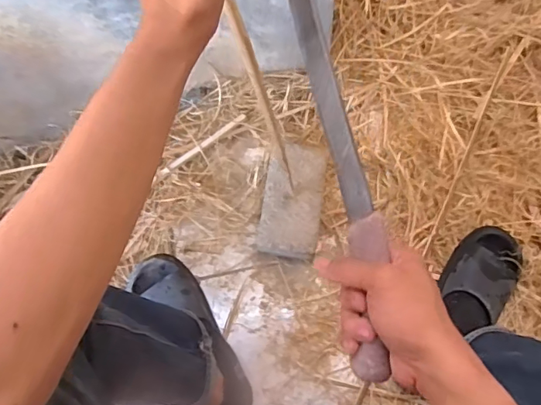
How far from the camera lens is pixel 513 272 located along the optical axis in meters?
0.828

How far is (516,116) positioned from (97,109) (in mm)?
869

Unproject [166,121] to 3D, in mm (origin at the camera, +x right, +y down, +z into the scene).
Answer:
(-70, -55, 342)

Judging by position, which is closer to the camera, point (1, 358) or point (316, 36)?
point (1, 358)

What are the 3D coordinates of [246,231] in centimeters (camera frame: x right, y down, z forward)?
(-4.4, 5.5, 93.4)

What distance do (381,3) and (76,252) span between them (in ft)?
3.026

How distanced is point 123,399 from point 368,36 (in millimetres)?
824

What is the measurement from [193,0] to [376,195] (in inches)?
27.31

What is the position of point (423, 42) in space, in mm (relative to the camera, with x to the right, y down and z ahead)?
(321, -335, 1015)

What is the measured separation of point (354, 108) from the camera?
3.275ft

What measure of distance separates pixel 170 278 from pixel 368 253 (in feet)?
1.760

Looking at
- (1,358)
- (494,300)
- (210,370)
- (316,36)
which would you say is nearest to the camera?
(1,358)

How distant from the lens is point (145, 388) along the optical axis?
574mm

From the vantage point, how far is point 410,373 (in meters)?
0.361

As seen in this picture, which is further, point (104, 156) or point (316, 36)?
point (316, 36)

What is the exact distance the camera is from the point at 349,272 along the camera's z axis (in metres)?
0.375

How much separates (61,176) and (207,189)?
2.099 feet

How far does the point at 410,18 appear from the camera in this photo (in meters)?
1.027

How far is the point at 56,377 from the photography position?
1.100 feet

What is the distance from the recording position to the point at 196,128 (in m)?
1.008

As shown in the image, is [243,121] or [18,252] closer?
[18,252]

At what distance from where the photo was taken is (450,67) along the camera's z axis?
98.3 centimetres

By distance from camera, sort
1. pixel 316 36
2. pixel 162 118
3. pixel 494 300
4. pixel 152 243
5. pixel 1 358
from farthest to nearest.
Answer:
pixel 152 243 > pixel 494 300 > pixel 316 36 > pixel 162 118 > pixel 1 358
